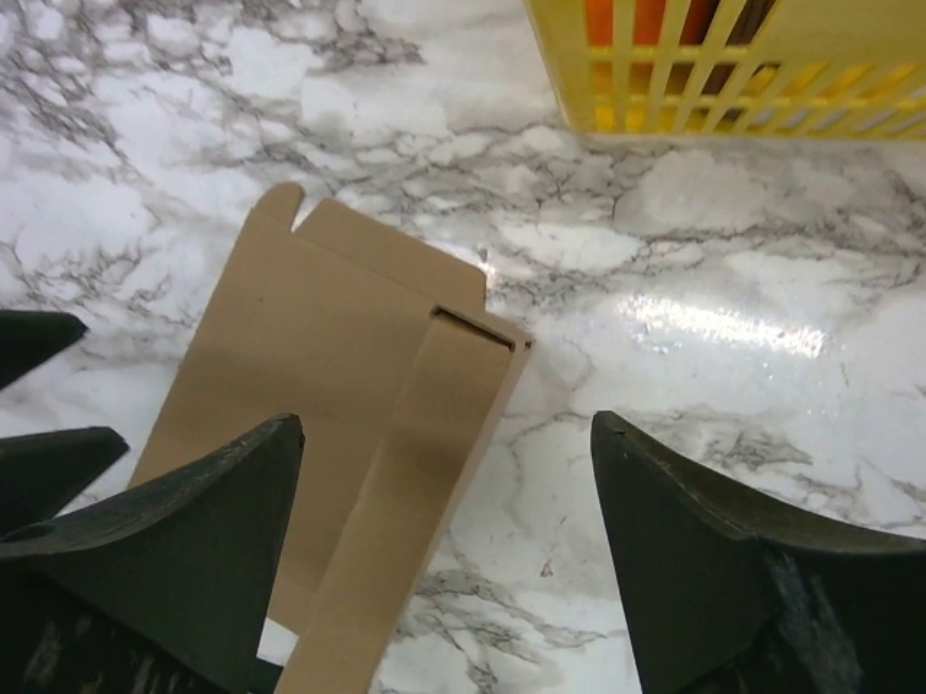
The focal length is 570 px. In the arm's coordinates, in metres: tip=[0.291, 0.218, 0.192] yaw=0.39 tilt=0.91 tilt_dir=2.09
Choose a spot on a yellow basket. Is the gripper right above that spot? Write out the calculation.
Yellow basket: at (792, 68)
Spot straight below the gripper: (508, 393)
Offset right in the picture ≈ 0.114 m
Offset up in the picture ≈ 0.122 m
Picture right, in the arm's axes = (cos(yaw), sin(yaw)) = (cos(0.39), sin(0.39)) = (0.925, 0.380)
Picture up, in the arm's axes = (-sin(yaw), cos(yaw)) = (-0.380, 0.925)
Move = offset right × picture right + offset up × picture up = 0.114 × (0.925, 0.380) + 0.122 × (-0.380, 0.925) = (0.059, 0.156) m
Target = tip + move = (0.291, 0.218) + (0.059, 0.156) = (0.350, 0.374) m
Length of the move = √(0.059² + 0.156²) = 0.167 m
Lined up (within 0.02 m)? 0.167 ≥ 0.02, so no
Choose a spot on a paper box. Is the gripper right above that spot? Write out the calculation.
Paper box: at (342, 324)
Spot straight below the gripper: (508, 393)
Offset right in the picture ≈ -0.099 m
Offset up in the picture ≈ 0.042 m
Picture right, in the arm's axes = (cos(yaw), sin(yaw)) = (cos(0.39), sin(0.39)) = (0.925, 0.380)
Picture up, in the arm's axes = (-sin(yaw), cos(yaw)) = (-0.380, 0.925)
Move = offset right × picture right + offset up × picture up = -0.099 × (0.925, 0.380) + 0.042 × (-0.380, 0.925) = (-0.108, 0.001) m
Target = tip + move = (0.291, 0.218) + (-0.108, 0.001) = (0.183, 0.219) m
Length of the move = √((-0.108)² + 0.001²) = 0.108 m
Lined up (within 0.02 m)? 0.108 ≥ 0.02, so no
